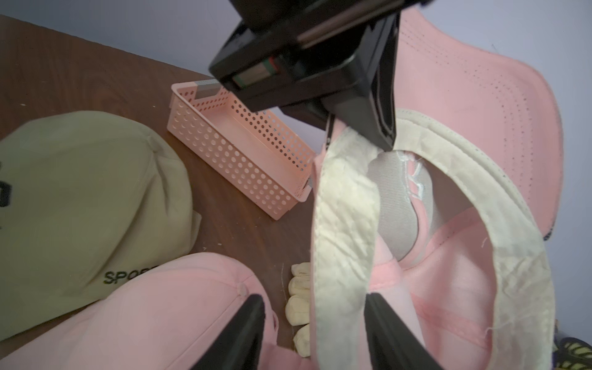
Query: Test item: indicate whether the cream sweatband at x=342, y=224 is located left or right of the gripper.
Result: Right.
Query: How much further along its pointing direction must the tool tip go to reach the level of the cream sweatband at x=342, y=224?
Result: Around 14 millimeters.
